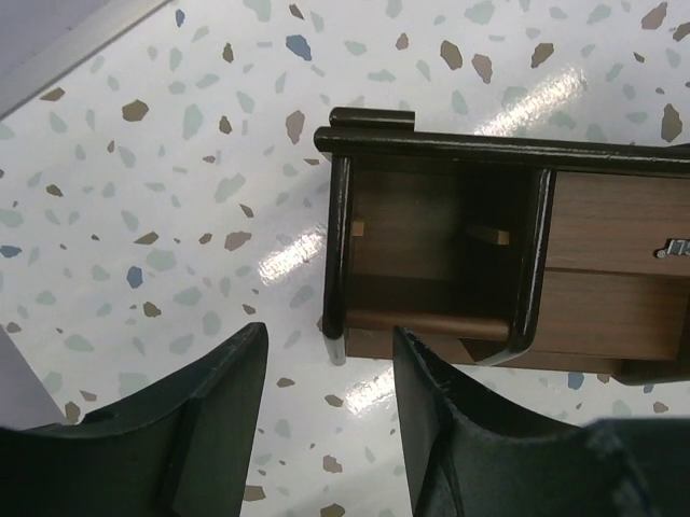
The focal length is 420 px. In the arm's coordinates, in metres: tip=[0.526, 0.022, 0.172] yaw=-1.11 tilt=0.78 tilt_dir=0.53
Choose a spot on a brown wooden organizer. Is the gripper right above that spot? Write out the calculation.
Brown wooden organizer: at (509, 248)
Spot straight below the gripper: (334, 319)
Offset right in the picture: about 0.072 m
Offset up in the picture: about 0.029 m
Picture right, in the arm's axes = (cos(yaw), sin(yaw)) = (cos(-1.11), sin(-1.11)) = (0.445, -0.896)
Picture up, in the arm's axes = (-sin(yaw), cos(yaw)) = (0.896, 0.445)
Move = offset right * picture right + offset up * picture up = 0.072 * (0.445, -0.896) + 0.029 * (0.896, 0.445) = (0.058, -0.052) m
Goal = tip + move = (0.526, 0.022) + (0.058, -0.052) = (0.584, -0.030) m
Distance to move = sqrt(0.058^2 + (-0.052)^2) = 0.078 m
Lined up (within 0.02 m)? 0.078 >= 0.02, so no
